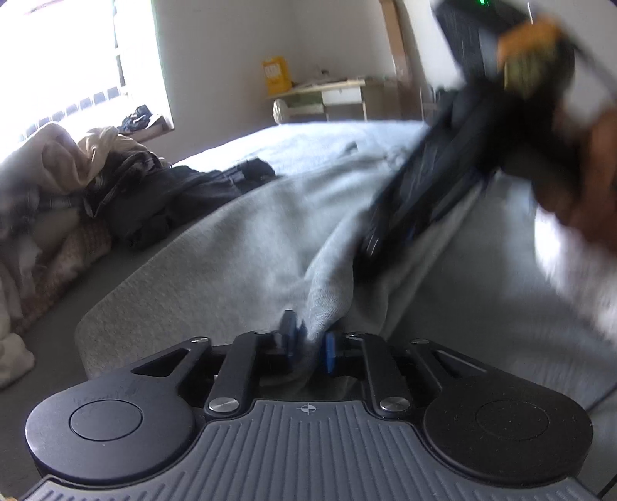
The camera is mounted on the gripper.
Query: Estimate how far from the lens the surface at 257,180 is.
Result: It's about 46.0 cm away.
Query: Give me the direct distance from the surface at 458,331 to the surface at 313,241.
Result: Roughly 14.1 cm.
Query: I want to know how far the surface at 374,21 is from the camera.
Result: Roughly 143.6 cm.
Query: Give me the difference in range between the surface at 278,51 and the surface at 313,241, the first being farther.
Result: Approximately 152.9 cm.
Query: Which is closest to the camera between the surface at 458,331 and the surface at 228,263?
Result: The nearer one is the surface at 458,331.
